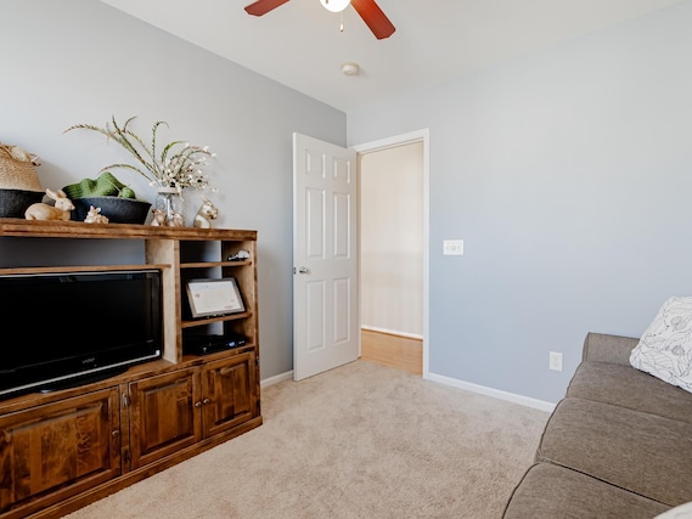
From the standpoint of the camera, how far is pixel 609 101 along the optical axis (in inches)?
86.9

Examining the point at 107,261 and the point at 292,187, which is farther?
the point at 292,187

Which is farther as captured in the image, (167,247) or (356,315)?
(356,315)

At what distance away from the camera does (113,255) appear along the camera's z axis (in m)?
2.10

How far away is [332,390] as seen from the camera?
2.84 metres

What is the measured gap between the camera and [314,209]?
316cm

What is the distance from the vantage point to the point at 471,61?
2625mm

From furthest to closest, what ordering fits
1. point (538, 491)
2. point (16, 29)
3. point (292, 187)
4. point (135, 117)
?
point (292, 187) > point (135, 117) > point (16, 29) > point (538, 491)

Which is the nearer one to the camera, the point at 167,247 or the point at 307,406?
the point at 167,247

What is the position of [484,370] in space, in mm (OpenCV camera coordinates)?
(1082, 862, 2768)

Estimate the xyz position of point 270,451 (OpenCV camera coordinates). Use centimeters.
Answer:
(-42, 107, 200)

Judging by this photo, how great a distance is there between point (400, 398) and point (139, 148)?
2.47 meters

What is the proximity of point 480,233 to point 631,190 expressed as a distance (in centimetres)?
95

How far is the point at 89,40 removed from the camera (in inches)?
79.9

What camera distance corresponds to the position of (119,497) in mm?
1645

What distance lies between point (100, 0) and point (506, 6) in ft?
7.55

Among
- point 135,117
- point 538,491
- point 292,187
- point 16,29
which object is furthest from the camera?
point 292,187

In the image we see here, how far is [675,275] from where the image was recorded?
2018mm

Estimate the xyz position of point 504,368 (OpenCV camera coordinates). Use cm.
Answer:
(119, 82, 267)

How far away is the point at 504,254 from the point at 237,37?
2384 millimetres

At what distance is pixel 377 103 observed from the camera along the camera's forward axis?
3381mm

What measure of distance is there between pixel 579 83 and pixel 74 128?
3061 millimetres

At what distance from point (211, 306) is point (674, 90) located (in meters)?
2.97
